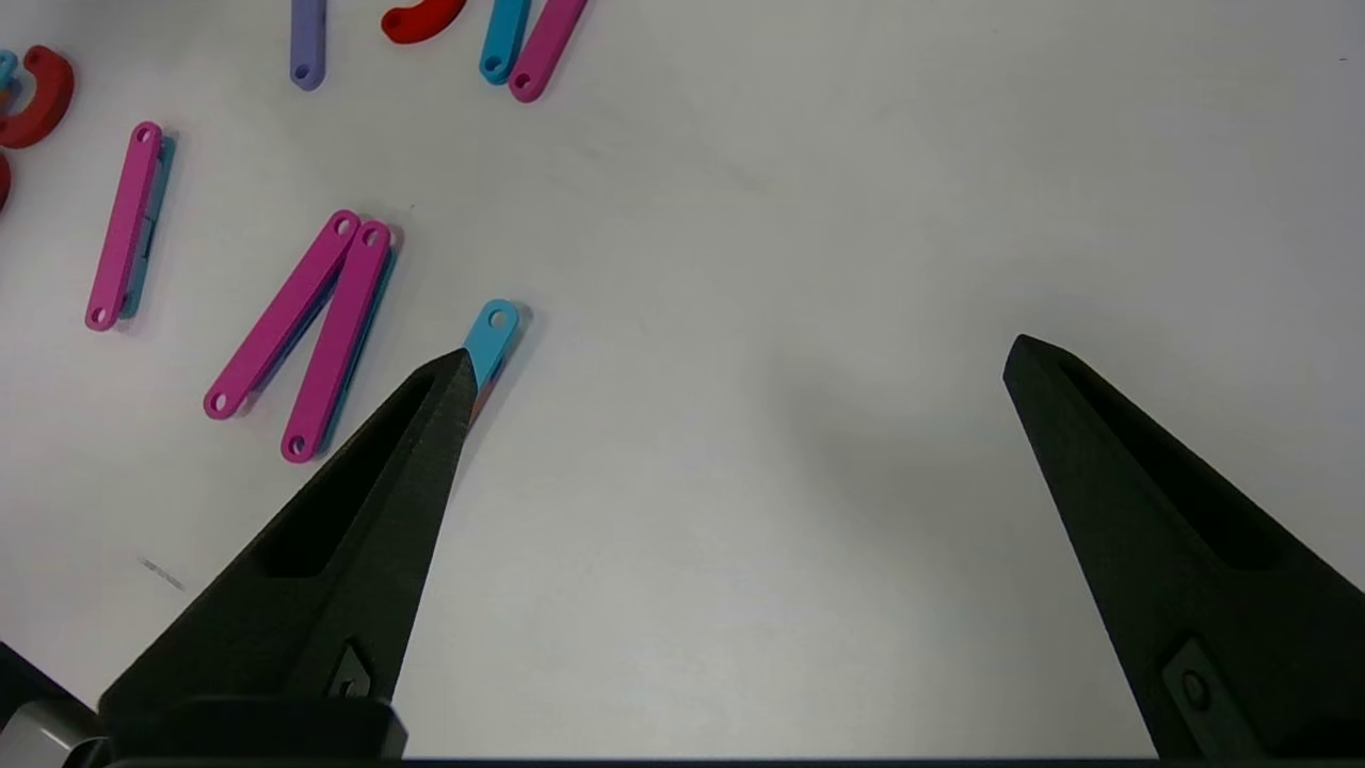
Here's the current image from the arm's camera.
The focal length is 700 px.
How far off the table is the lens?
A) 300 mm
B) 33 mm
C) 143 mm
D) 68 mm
A
